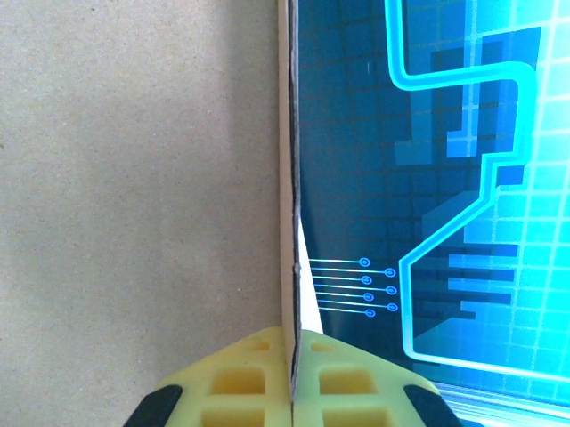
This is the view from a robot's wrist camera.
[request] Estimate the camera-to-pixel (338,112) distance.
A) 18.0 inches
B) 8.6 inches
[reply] A) 18.0 inches
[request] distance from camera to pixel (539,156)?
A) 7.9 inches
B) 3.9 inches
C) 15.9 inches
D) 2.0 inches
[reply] C) 15.9 inches
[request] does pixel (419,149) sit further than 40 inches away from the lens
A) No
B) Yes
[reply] A) No
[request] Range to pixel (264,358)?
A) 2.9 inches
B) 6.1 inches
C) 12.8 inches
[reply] A) 2.9 inches
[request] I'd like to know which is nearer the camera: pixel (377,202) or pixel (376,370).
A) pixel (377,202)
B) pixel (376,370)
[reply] B) pixel (376,370)
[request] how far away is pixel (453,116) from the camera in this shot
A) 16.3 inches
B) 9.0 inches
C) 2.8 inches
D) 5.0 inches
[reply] A) 16.3 inches
